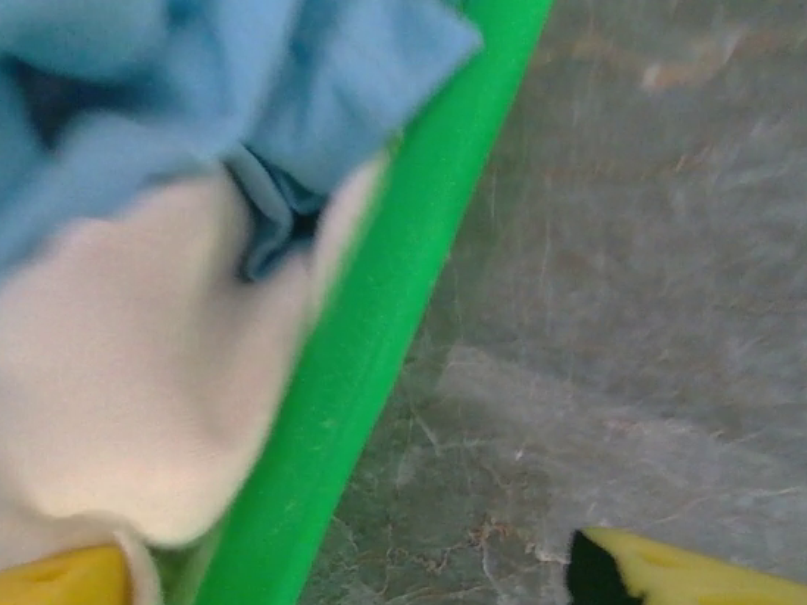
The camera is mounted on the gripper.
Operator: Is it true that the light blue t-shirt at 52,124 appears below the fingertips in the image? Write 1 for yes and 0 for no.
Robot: 0.
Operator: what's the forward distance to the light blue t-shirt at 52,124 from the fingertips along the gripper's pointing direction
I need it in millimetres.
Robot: Looking down the gripper's axis, the fingertips are behind the light blue t-shirt at 52,124 by 28 millimetres.
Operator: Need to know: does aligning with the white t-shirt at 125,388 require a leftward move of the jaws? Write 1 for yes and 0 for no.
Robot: 1
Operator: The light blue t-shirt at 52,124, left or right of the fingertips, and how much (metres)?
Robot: The TCP must translate sideways to align with the light blue t-shirt at 52,124, by 0.047 metres to the left.
